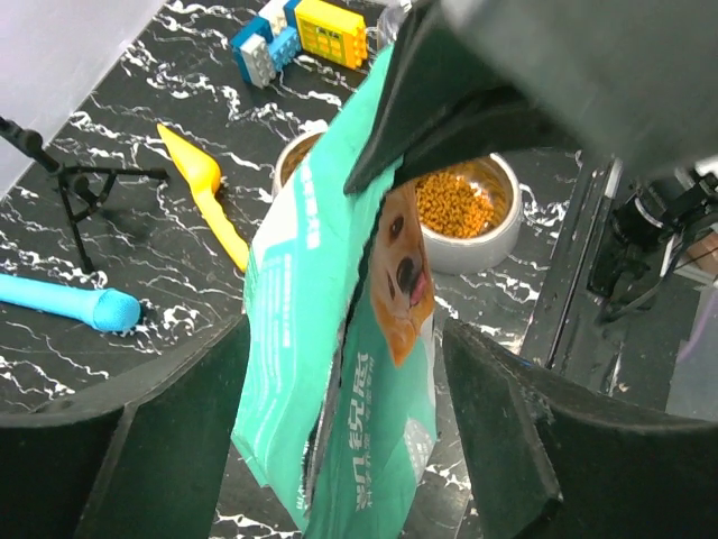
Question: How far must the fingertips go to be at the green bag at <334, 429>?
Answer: Approximately 40 millimetres

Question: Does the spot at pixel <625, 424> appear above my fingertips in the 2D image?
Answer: No

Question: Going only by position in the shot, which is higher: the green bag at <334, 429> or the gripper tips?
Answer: The gripper tips

